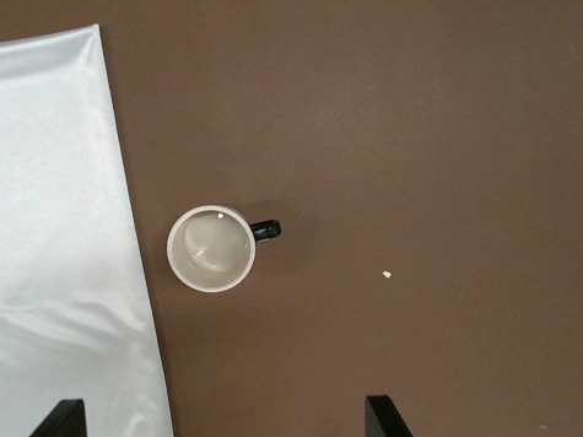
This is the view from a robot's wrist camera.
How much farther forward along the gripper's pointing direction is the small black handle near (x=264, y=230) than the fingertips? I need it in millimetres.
Roughly 374 mm.
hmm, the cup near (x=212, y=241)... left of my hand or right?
Left.
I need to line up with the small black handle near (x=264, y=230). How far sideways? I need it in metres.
Right 0.021 m.
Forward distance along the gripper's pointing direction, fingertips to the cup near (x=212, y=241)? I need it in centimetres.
Roughly 43.6 cm.
